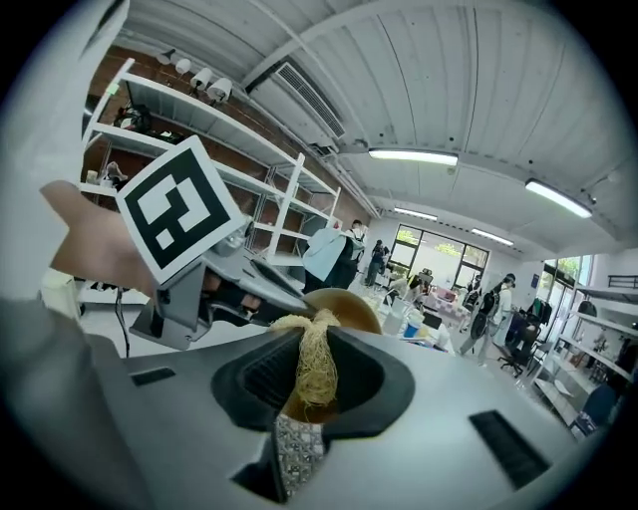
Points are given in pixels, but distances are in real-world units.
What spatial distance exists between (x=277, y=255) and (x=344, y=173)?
209.6 centimetres

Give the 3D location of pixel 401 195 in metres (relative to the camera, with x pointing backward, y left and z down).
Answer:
(-3.465, -2.178, -1.467)

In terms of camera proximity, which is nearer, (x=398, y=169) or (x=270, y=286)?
(x=270, y=286)

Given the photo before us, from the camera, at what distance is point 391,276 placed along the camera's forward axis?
4869 mm

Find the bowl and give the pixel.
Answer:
(350, 304)

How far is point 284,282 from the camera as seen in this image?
0.585ft

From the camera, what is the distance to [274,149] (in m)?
1.40

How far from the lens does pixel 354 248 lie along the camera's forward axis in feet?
3.54

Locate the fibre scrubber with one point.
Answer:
[315,362]

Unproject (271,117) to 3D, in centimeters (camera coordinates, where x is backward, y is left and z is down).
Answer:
(-162.1, 62.7, -187.8)

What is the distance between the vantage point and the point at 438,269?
391.9cm

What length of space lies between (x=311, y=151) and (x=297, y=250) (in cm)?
182.8

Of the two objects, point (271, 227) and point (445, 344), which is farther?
point (271, 227)

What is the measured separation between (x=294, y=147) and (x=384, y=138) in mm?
1458

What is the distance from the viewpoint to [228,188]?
1.71 metres

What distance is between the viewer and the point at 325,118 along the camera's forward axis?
5.110 ft

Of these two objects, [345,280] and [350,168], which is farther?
[350,168]

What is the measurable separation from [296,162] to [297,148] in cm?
94.2

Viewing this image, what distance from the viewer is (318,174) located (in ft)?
9.28
